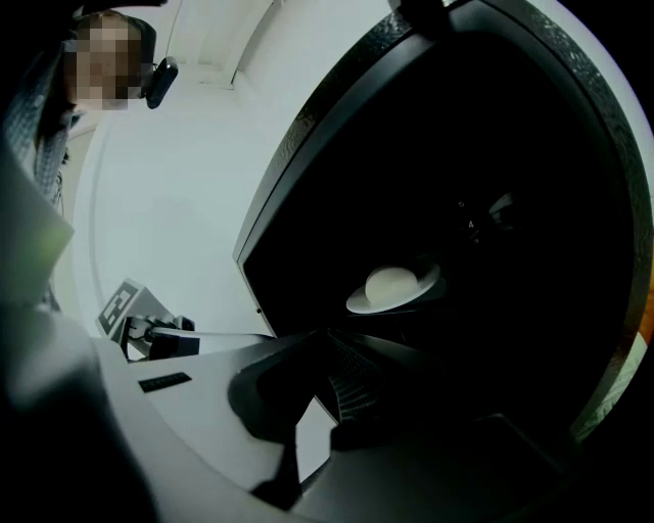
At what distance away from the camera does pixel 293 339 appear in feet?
0.27

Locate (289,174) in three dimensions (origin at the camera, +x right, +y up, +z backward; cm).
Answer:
(-2.2, 4.8, -8.3)

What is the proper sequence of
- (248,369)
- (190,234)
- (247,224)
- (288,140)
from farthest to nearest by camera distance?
(190,234) → (247,224) → (288,140) → (248,369)

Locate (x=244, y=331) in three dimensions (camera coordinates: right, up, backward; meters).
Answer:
(-0.282, -0.259, -0.465)

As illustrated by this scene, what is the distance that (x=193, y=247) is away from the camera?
17.44 inches

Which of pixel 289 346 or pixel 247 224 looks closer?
pixel 289 346

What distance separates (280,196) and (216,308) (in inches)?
20.60

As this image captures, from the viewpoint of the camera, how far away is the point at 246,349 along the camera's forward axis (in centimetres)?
6.6

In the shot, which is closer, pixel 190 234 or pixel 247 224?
pixel 247 224

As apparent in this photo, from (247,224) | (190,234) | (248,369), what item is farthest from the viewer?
(190,234)

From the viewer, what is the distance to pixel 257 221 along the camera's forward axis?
0.422 feet

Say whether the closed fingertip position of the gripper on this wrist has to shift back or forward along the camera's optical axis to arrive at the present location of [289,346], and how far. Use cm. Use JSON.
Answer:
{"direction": "back", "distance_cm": 3.3}

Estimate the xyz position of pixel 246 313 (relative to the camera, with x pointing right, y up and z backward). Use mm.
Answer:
(-281, -200, -490)

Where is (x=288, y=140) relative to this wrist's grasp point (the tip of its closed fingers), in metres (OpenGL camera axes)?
(-0.014, 0.117, 0.033)

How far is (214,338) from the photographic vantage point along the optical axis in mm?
89

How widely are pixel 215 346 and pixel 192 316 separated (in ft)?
1.55

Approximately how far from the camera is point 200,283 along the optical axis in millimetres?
428

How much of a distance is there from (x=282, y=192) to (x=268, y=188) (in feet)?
0.05

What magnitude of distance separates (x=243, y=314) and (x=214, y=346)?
0.47 meters

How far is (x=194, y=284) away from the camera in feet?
1.36

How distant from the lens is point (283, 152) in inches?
3.10

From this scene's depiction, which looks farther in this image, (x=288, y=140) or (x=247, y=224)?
(x=247, y=224)

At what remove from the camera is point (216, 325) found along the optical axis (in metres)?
0.42

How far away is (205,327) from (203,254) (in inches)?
9.66

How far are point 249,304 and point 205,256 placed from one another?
231 millimetres

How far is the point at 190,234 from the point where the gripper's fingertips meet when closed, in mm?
602
